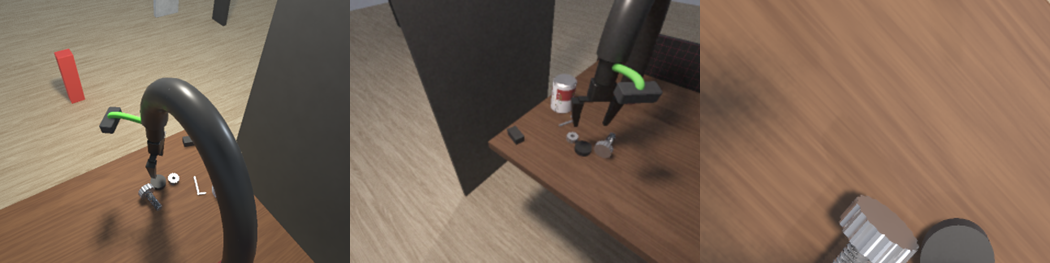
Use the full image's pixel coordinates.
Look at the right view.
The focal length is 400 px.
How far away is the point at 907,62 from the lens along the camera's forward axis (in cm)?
25.0

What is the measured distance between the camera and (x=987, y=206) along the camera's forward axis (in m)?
0.251

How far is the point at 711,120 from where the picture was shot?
0.887 ft

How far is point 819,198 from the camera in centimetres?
26.6
